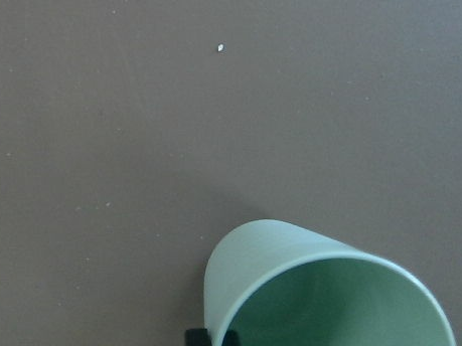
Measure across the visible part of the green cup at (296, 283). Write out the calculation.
Actual span ~ 9.6 cm
Edges: (204, 283), (421, 283)
Span in pixels = 421 - 204 = 217 px
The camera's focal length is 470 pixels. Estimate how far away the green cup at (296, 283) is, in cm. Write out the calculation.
Distance from the camera = focal length * actual span / span in pixels = 470 * 9.6 / 217 = 20.8 cm
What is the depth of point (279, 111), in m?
0.238
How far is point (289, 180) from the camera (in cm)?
23.4
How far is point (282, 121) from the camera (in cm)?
23.8
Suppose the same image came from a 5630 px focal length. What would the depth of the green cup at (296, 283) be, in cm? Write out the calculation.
Distance from the camera = focal length * actual span / span in pixels = 5630 * 9.6 / 217 = 249.1 cm
